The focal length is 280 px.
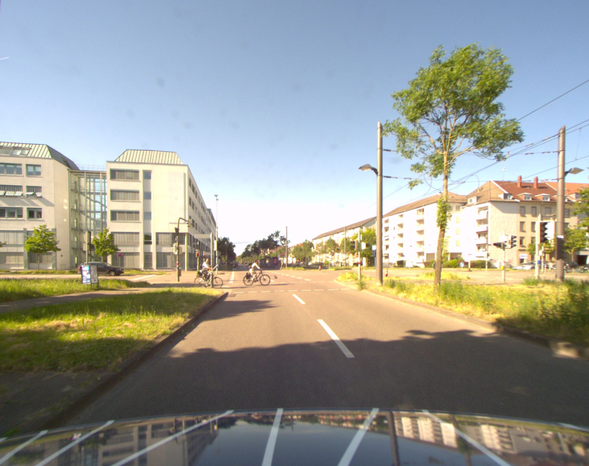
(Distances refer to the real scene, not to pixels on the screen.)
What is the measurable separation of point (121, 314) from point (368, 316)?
684cm

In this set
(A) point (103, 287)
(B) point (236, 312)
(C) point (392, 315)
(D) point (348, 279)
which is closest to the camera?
(C) point (392, 315)

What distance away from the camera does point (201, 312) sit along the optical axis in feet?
27.9

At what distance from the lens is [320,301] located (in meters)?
11.4

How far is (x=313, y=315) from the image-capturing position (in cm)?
853

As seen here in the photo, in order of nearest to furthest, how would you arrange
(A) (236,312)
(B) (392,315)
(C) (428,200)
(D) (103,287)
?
(B) (392,315) < (A) (236,312) < (D) (103,287) < (C) (428,200)

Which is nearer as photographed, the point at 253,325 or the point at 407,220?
the point at 253,325

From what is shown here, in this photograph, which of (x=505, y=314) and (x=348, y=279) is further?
(x=348, y=279)

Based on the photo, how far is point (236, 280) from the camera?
25.1 meters

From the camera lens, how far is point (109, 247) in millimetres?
42725

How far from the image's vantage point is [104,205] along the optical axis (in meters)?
51.3

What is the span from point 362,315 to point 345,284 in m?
10.6

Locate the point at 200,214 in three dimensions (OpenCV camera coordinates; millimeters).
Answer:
(-23255, -4136, 68530)

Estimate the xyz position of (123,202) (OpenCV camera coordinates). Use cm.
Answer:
(-2942, -506, 4776)

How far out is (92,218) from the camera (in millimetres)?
50659

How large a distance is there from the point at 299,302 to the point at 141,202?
4656 centimetres

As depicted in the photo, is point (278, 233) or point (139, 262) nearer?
point (139, 262)

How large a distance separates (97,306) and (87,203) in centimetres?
5341

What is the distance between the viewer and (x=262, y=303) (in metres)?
11.1

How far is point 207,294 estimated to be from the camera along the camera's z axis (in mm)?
12503

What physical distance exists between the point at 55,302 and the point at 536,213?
80.9 m

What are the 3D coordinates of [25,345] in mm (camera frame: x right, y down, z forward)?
(-4624, 1923, 4398)

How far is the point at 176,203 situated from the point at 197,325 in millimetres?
46528
